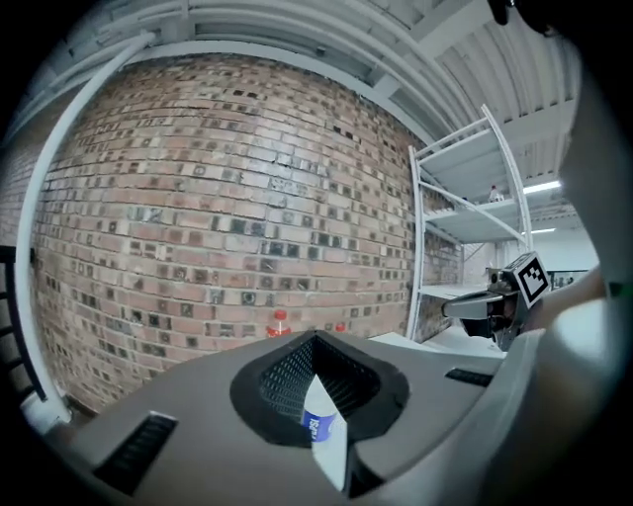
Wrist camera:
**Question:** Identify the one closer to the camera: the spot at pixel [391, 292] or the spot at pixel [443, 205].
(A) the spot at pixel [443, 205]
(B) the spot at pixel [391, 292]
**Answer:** (B)

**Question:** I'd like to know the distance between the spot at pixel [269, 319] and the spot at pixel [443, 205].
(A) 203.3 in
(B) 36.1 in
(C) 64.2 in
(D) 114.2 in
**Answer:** (C)

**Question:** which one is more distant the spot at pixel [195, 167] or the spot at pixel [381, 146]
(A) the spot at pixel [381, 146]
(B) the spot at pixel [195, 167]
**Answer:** (A)

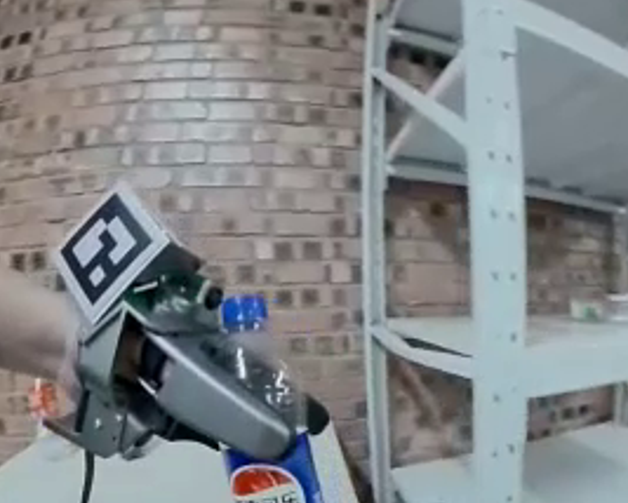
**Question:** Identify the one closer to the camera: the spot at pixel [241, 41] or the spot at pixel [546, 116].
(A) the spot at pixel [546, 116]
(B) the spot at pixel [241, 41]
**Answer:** (A)

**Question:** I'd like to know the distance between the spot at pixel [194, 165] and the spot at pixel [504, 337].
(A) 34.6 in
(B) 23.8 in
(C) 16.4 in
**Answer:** (A)

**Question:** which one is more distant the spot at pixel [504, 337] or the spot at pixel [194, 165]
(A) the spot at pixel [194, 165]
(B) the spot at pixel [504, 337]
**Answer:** (A)

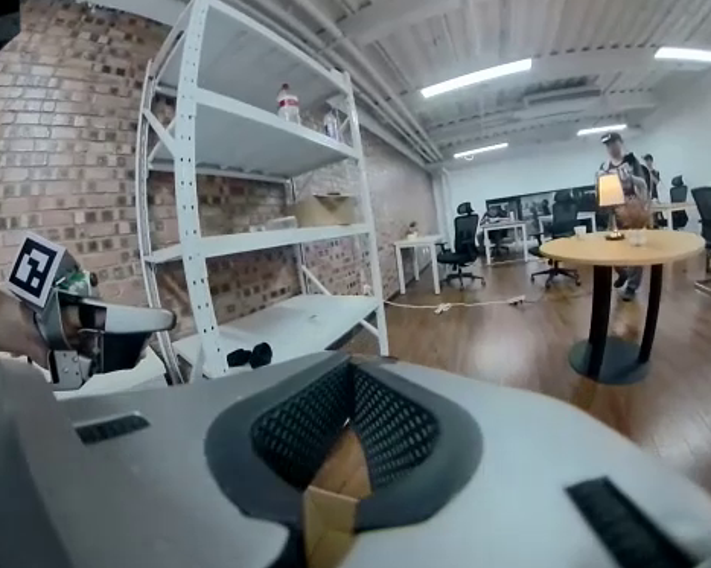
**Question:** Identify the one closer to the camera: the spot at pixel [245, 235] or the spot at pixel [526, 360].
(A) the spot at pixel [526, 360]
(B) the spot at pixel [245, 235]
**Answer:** (B)

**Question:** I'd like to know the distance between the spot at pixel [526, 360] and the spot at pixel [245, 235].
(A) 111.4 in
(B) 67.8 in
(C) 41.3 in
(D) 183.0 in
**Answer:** (B)

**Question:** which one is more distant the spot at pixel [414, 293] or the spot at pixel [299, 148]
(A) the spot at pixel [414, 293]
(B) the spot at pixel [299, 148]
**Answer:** (A)

